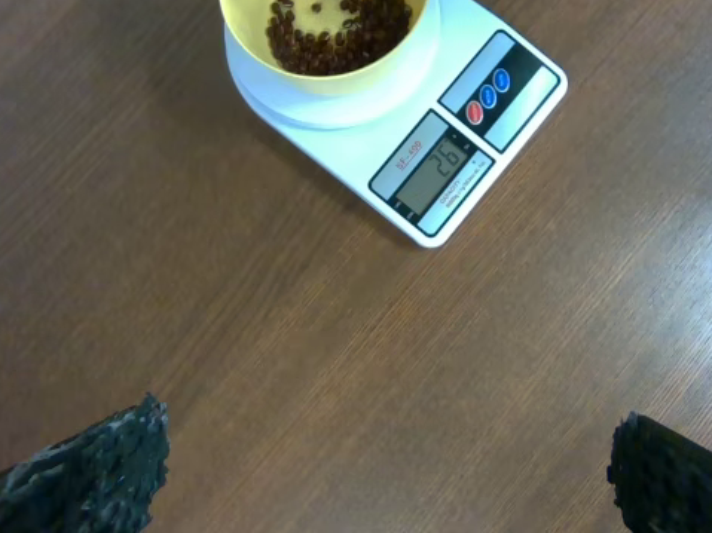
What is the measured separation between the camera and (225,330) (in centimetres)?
33.7

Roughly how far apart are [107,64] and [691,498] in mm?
431

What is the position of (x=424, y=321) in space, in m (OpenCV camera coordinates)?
(0.046, 0.037, 0.320)

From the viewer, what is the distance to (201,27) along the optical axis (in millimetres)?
371

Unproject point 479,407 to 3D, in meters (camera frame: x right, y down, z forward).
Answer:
(0.080, 0.092, 0.308)

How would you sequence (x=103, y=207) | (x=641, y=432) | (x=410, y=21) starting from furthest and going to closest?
(x=103, y=207) > (x=410, y=21) > (x=641, y=432)

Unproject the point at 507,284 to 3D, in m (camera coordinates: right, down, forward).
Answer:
(0.102, 0.012, 0.316)

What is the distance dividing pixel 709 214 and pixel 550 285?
0.389 feet

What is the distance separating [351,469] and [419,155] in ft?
0.69

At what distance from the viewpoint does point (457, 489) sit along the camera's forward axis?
11.93 inches

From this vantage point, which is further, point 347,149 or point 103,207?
point 103,207

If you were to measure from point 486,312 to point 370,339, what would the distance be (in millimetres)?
79

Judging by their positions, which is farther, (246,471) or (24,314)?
(24,314)

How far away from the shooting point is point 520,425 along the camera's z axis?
30.3 cm

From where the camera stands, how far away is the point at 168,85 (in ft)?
1.21

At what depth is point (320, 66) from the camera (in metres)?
0.30

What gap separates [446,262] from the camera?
0.32 m

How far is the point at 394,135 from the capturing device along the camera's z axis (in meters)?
0.32

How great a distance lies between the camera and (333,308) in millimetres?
329

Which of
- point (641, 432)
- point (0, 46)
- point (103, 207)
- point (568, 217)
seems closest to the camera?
point (641, 432)

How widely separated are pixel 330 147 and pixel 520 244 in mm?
142

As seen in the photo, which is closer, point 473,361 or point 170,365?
point 473,361

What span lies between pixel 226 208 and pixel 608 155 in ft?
0.88
